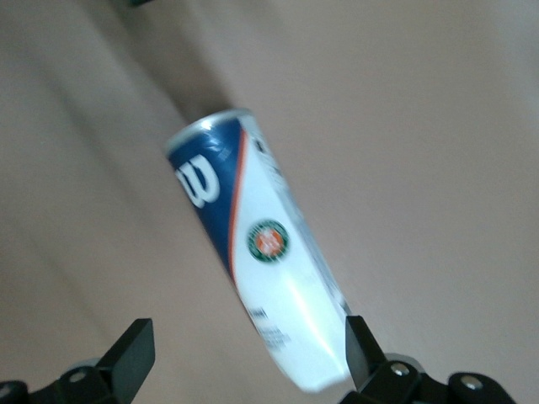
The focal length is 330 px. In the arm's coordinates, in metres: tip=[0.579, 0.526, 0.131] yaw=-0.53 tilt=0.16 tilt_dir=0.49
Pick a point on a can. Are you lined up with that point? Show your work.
Can: pixel (253, 287)
Spot straight below the gripper: (247, 291)
Error right in the image ≈ 0.004 m
Error up in the image ≈ 0.003 m
Image right, in the arm's axes = (cos(yaw), sin(yaw)) = (cos(-0.53), sin(-0.53)) = (0.863, -0.506)
Image up, in the arm's axes = (-sin(yaw), cos(yaw)) = (0.506, 0.863)
Move = error right × image right + error up × image up = 0.004 × (0.863, -0.506) + 0.003 × (0.506, 0.863) = (0.005, 0.001) m
Goal = tip + move = (0.579, 0.526) + (0.005, 0.001) = (0.584, 0.527) m
Distance to move = √(0.005² + 0.001²) = 0.005 m
Lined up (within 0.02 m)? 0.005 < 0.02, so yes
